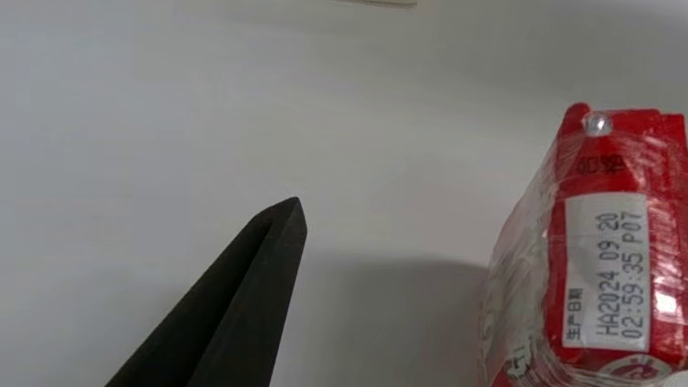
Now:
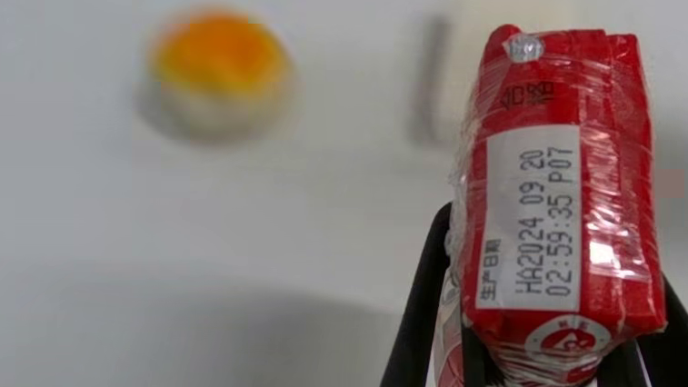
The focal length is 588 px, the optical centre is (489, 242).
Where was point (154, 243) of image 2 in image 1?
out of view
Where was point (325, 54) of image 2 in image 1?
out of view
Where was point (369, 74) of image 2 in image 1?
out of view
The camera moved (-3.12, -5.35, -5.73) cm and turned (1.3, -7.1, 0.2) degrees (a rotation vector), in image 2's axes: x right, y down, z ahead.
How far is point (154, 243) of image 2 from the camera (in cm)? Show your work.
Match in image 1: out of view, so can't triangulate
Depth by eye ~ 26.8 cm
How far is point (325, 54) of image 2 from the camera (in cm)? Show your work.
Match in image 1: out of view, so can't triangulate
Depth by eye ~ 31.8 cm
